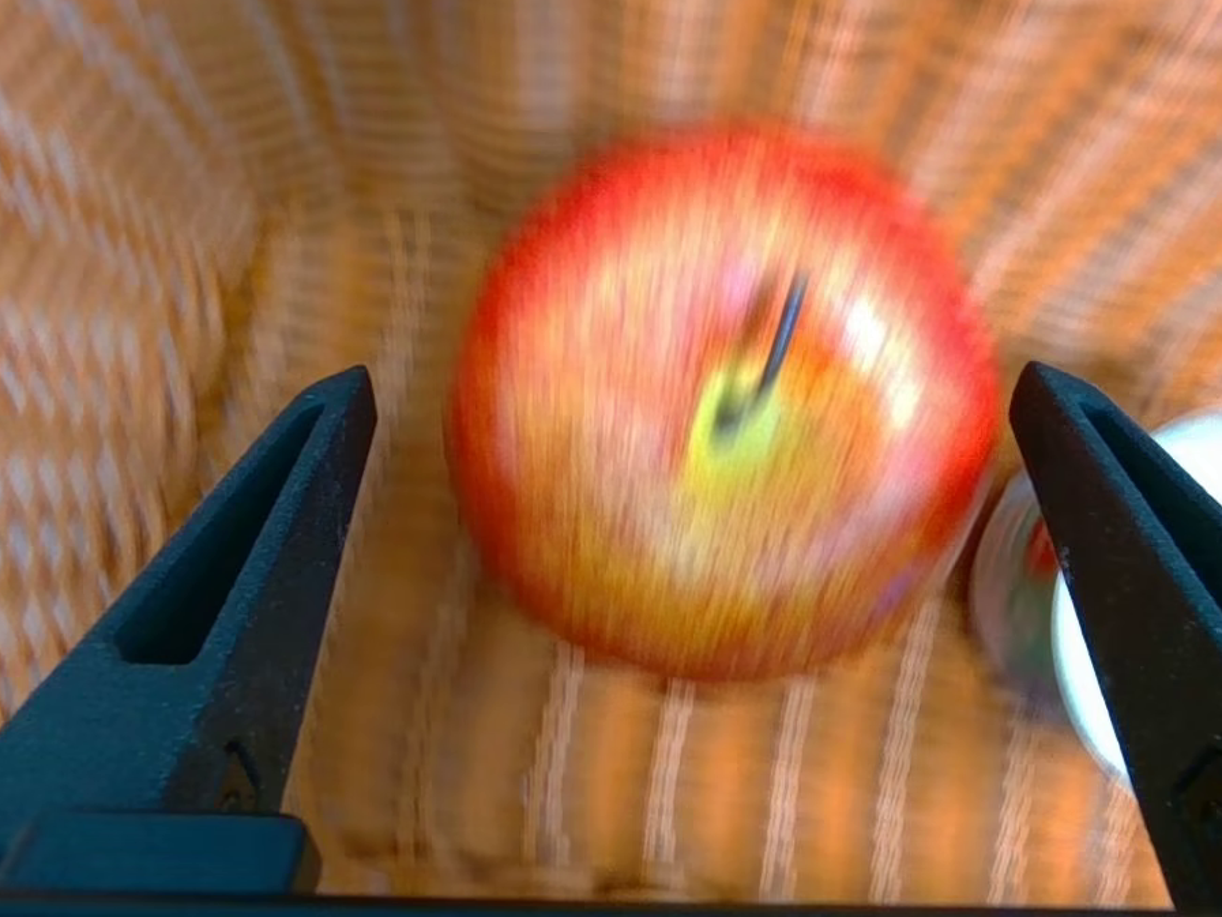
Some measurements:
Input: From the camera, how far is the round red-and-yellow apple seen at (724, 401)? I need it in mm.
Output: Roughly 105mm.
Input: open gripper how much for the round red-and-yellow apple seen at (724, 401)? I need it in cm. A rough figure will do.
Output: Roughly 7cm.
